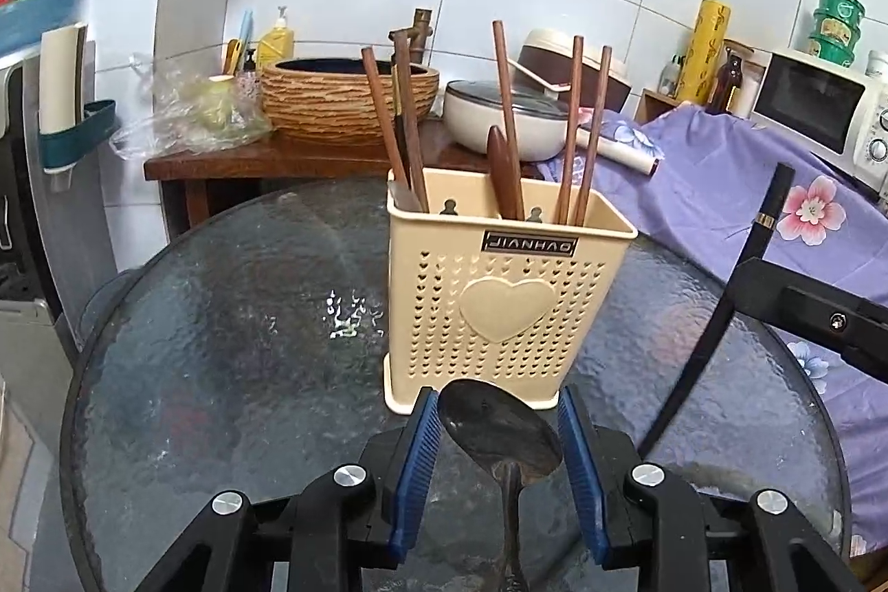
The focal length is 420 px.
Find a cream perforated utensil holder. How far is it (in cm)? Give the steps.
Position in the image: (503, 307)
Edges: (389, 290), (606, 295)
Size in pixels = sqrt((606 - 389)^2 + (295 - 290)^2) = 217 px
Real size ≈ 13.1 cm
Distance = focal length * real size / size in pixels = 420 * 13.1 / 217 = 25.4 cm
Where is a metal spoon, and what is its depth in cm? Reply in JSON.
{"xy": [503, 444], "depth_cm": 11.0}
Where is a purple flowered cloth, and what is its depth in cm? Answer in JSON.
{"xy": [812, 210], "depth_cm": 68.6}
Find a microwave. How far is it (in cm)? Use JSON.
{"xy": [833, 114], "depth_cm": 69.4}
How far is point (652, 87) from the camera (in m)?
1.24
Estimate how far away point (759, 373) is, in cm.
41.1
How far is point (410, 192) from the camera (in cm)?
23.4
